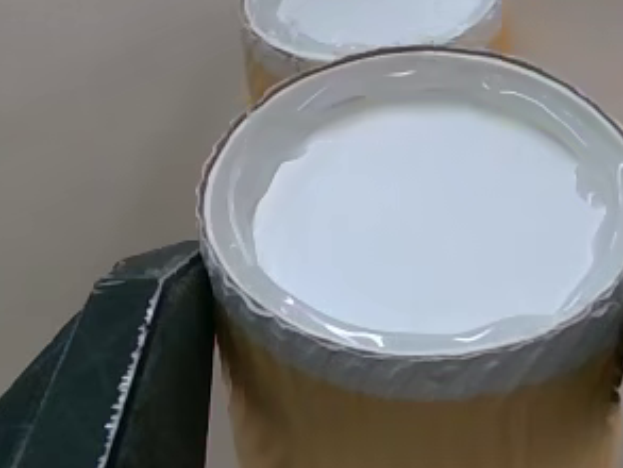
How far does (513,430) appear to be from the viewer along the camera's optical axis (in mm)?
87

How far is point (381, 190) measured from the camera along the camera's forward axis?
0.102m

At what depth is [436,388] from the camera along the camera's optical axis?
0.271 ft

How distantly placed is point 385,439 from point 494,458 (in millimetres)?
12

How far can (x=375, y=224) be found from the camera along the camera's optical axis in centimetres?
9.8

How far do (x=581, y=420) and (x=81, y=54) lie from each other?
0.778 feet

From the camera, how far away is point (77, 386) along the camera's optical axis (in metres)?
0.068

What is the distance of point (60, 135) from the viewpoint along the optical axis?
261 mm

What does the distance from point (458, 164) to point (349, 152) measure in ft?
0.045

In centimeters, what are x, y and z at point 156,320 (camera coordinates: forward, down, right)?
(7.9, 0.8, -1.4)

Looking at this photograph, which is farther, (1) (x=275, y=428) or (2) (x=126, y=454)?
(1) (x=275, y=428)

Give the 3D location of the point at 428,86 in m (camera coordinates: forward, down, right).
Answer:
(0.113, -0.020, 0.016)

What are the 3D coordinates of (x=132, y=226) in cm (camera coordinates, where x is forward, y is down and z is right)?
(23.2, -0.2, -4.8)

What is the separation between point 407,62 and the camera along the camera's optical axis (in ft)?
0.377

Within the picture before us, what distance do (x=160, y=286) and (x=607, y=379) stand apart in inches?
1.98

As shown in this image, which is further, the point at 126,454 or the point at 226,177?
the point at 226,177

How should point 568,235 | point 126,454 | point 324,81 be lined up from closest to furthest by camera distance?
point 126,454 → point 568,235 → point 324,81

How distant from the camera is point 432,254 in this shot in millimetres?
93

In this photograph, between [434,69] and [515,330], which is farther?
[434,69]

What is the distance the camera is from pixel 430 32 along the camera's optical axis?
0.484 feet

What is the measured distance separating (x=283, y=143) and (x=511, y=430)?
0.149 ft

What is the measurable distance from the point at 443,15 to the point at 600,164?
0.202ft

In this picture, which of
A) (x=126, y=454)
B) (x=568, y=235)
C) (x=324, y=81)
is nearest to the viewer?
(x=126, y=454)
